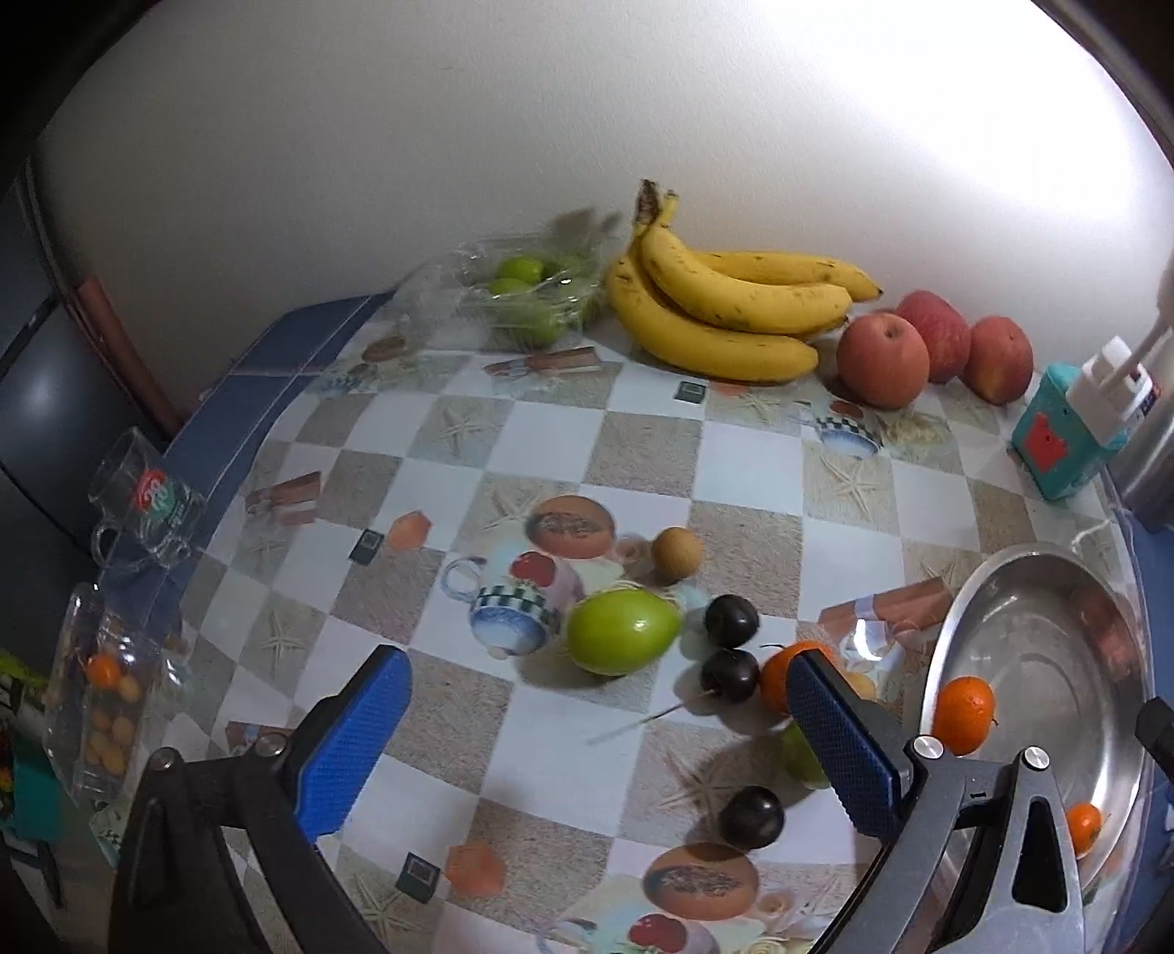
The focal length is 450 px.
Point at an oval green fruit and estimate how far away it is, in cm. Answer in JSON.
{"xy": [617, 630], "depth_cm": 18.9}
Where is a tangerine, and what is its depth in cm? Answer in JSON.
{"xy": [960, 700], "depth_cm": 14.4}
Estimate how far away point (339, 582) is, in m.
0.256
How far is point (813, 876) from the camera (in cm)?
13.9
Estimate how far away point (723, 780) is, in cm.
17.5
